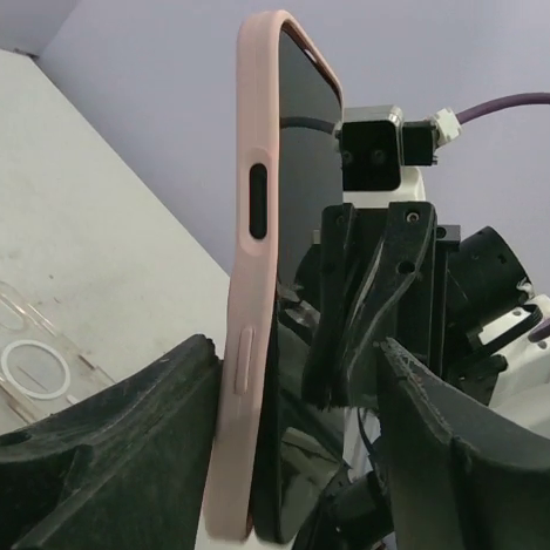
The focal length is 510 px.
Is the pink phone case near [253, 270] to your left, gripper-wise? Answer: yes
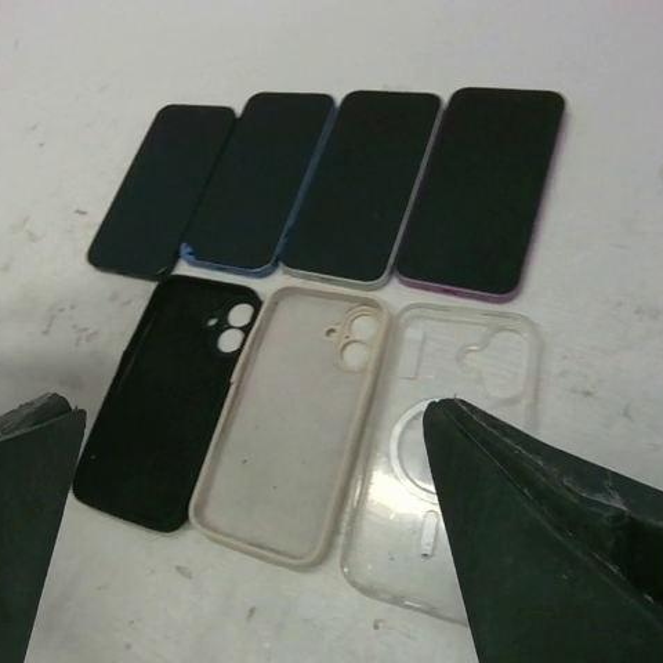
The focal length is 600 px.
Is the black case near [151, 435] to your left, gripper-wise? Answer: yes
